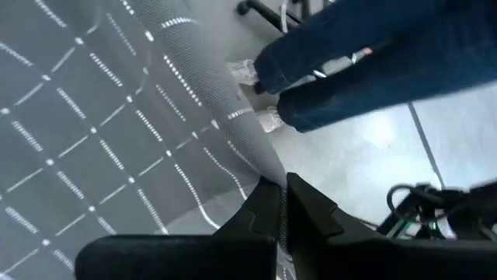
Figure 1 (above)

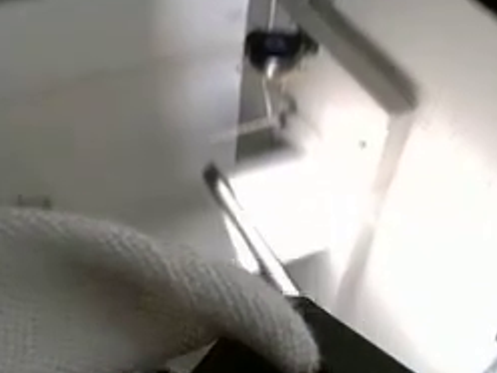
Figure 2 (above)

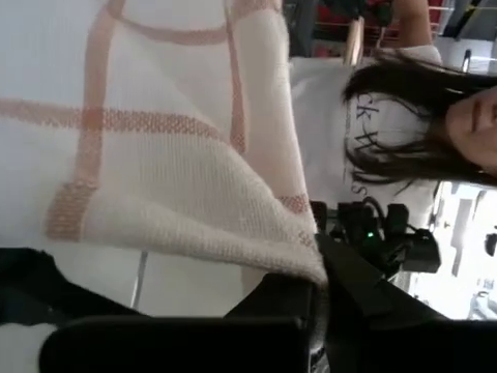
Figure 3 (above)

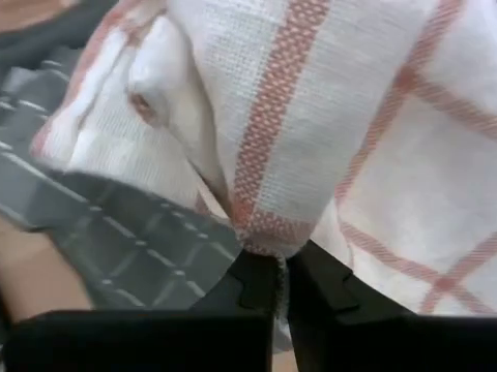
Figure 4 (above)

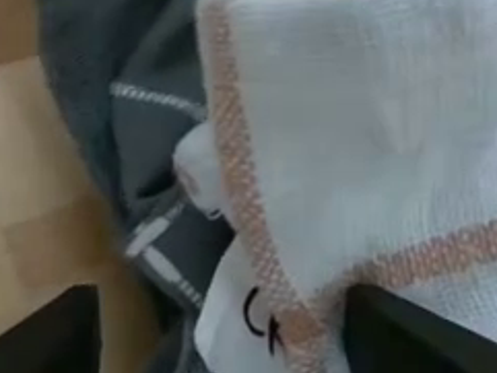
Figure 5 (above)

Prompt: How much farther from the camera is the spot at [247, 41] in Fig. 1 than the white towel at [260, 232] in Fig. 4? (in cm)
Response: 92

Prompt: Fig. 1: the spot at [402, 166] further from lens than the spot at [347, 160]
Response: yep

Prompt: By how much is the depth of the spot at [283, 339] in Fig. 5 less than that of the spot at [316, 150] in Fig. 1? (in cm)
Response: 111

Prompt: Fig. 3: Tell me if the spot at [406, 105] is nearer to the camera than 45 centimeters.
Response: nope

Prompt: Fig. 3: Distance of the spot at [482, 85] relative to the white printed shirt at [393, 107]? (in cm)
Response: 14

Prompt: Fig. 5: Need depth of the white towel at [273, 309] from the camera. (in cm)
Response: 11

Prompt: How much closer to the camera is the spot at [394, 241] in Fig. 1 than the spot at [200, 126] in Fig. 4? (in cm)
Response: 6

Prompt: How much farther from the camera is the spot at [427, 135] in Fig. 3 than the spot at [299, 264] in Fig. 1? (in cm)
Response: 50

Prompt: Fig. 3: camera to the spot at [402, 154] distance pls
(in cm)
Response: 58

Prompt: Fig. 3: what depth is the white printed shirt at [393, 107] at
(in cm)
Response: 60

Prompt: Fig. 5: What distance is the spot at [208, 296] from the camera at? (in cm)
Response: 11

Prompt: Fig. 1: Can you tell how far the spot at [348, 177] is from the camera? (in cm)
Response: 130

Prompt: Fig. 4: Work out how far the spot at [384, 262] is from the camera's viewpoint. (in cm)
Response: 15

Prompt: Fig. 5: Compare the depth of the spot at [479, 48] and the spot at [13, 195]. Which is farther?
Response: spot at [13, 195]

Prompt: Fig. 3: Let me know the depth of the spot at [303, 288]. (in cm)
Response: 7

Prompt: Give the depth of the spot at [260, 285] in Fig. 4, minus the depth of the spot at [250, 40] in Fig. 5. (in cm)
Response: -3

